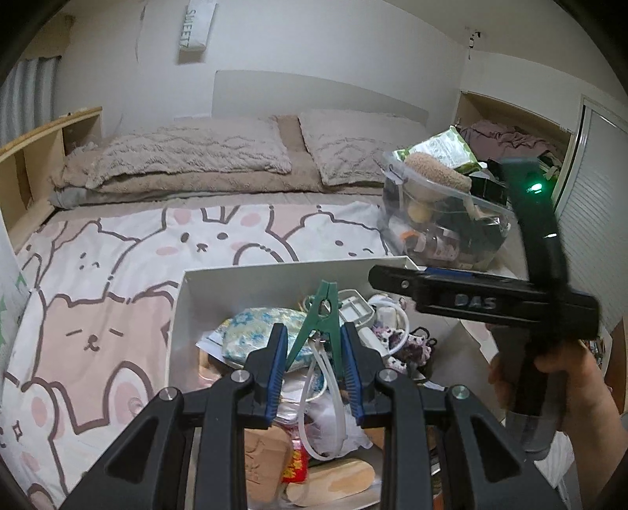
front-most of the green clothespin at [320, 325], the spot at [184, 241]:
the green clothespin at [320, 325]
depth of the white box at [275, 270]:
0.288 meters
the spot at [351, 260] distance from viewpoint:
0.312 meters
proximity winner the spot at [459, 266] vs the spot at [491, 124]:
the spot at [459, 266]
relative depth the spot at [297, 75] wrt the spot at [135, 136]:
0.301 meters
the spot at [491, 124] ↔ the green clothespin at [320, 325] distance:
1.598 meters
lens-to-spot at [456, 150] distance:
0.402 meters
